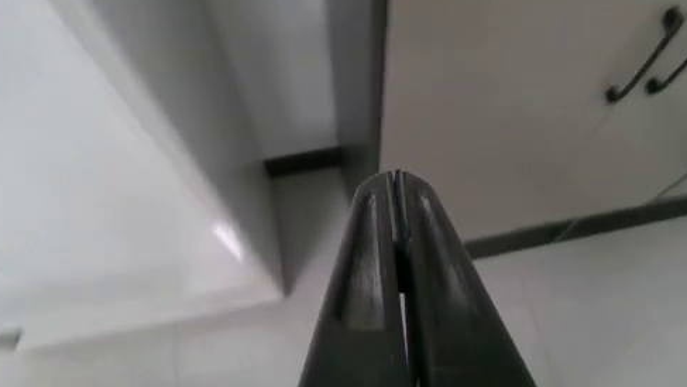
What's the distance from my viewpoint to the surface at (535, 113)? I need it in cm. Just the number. 53.5
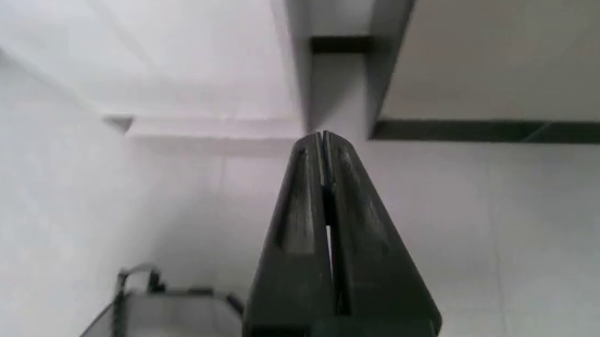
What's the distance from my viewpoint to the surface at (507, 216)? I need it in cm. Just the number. 104.9
